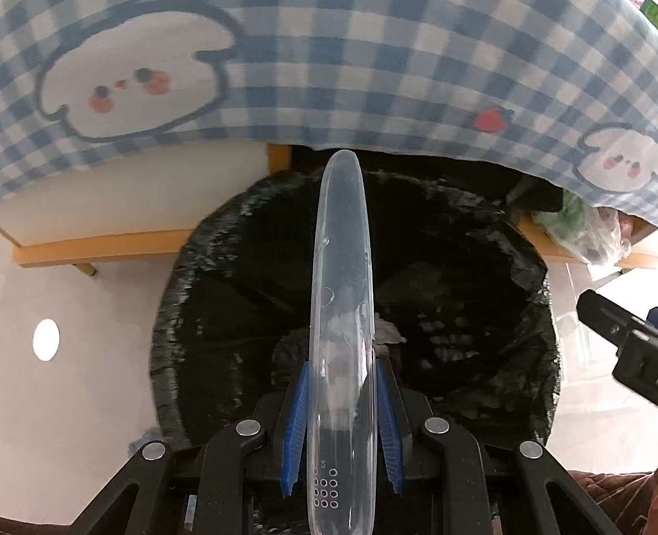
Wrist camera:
Do you think the surface at (585, 207) or the surface at (322, 85) is closer to the camera? The surface at (322, 85)
As seen in the photo, which lies farther from the camera: the surface at (467, 72) or the surface at (415, 125)? The surface at (415, 125)
Can you tell how far the surface at (203, 124) is from the camera? Around 148 mm
Give the depth of the surface at (323, 36) relative to the camera. Around 107 mm
Find the distance between the surface at (119, 396) and the camera. Around 370 mm
